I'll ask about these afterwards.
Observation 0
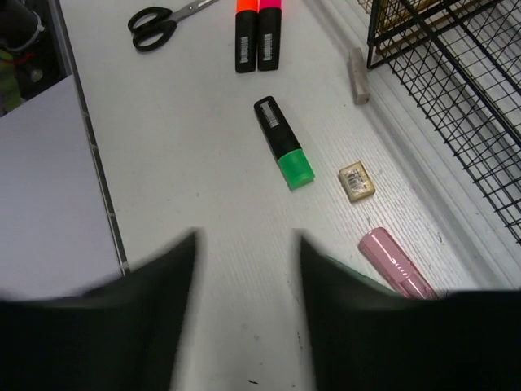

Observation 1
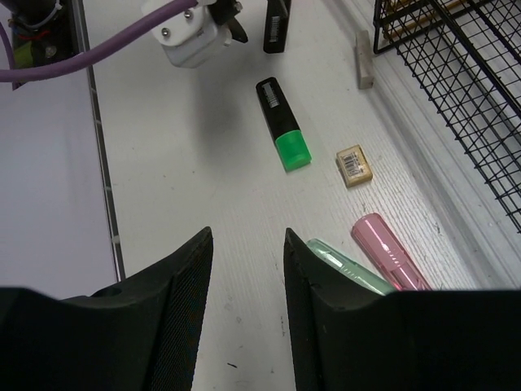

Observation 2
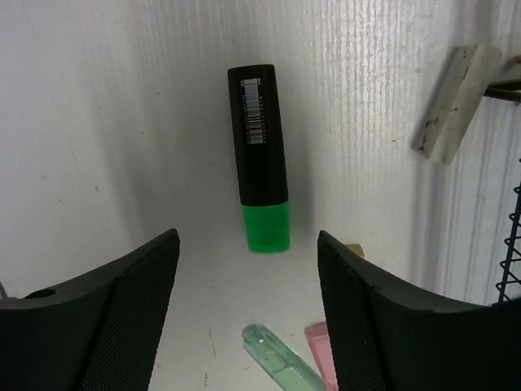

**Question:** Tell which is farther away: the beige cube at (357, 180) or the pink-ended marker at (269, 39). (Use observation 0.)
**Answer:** The pink-ended marker is the farther one.

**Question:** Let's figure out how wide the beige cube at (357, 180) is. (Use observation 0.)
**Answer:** Looks like 0.025 metres.

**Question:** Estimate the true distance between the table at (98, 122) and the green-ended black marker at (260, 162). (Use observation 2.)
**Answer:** ~0.099 metres

